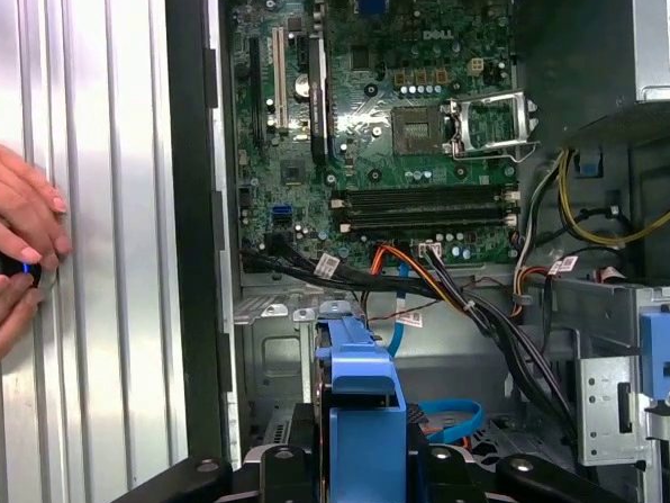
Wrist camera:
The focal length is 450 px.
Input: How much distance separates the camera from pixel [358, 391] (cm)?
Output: 12.1
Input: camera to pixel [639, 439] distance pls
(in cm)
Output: 25.3
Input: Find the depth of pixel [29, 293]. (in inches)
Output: 14.9
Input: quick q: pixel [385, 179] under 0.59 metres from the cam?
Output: Yes
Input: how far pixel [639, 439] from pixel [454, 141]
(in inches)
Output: 10.0
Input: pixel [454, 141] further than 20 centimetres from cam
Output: Yes
